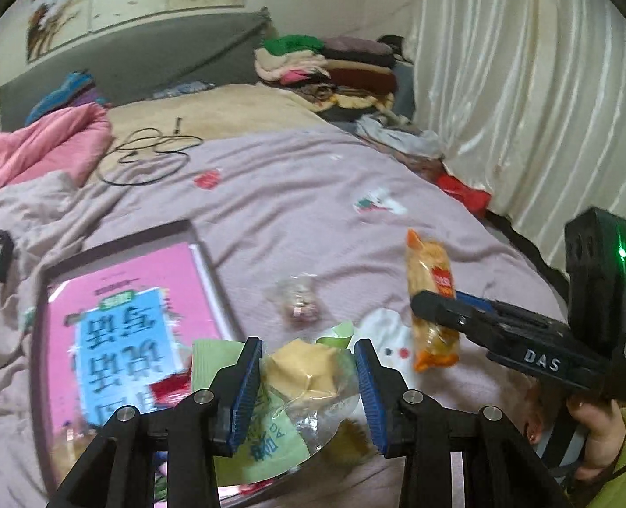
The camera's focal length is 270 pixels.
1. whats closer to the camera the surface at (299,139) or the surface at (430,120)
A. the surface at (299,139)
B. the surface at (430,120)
A.
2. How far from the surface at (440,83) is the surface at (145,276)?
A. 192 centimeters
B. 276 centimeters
A.
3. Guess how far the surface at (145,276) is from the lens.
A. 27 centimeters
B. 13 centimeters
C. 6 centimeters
A.
